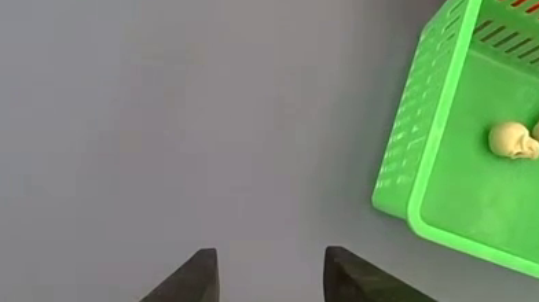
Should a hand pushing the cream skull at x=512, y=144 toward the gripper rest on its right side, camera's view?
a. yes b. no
a. yes

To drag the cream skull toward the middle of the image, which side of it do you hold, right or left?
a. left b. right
a. left

